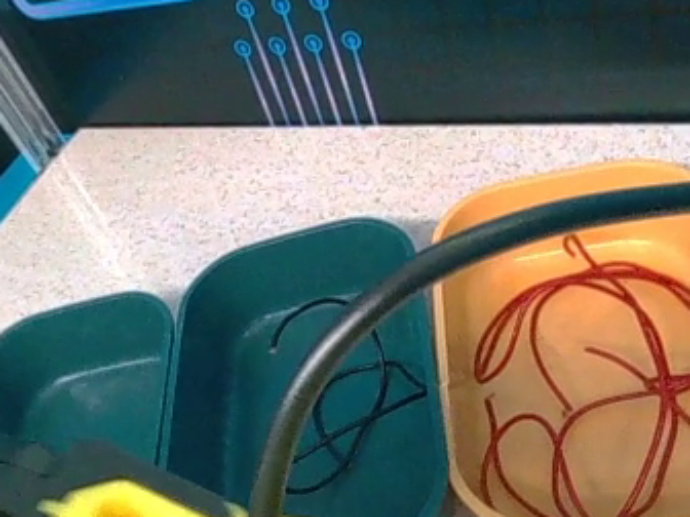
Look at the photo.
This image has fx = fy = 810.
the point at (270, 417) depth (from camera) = 53 centimetres
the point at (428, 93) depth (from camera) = 70 centimetres
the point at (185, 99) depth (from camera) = 81 centimetres
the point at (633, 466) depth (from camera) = 45 centimetres
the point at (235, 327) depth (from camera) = 58 centimetres
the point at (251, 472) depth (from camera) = 51 centimetres
